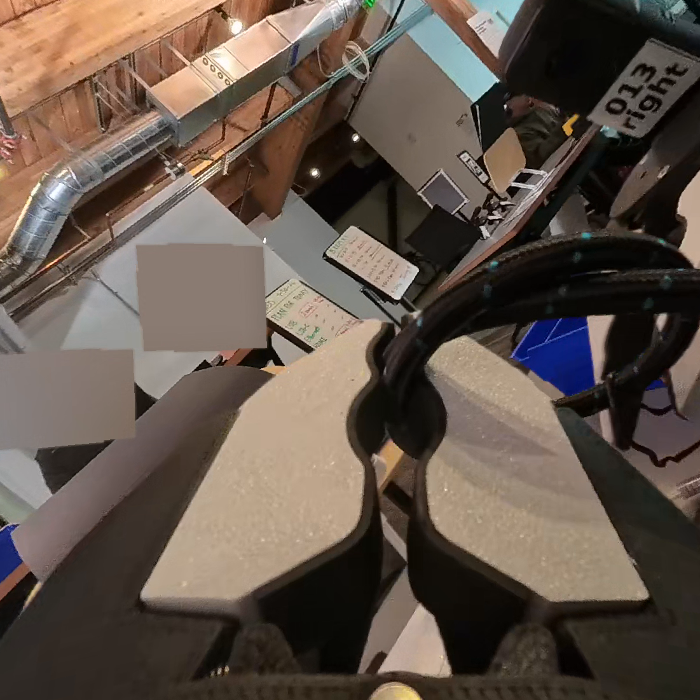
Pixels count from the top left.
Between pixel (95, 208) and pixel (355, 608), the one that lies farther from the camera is pixel (95, 208).
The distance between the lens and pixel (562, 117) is 128.3 inches.
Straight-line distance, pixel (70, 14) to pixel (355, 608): 157.4 inches.
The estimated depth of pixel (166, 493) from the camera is 3.1 inches.
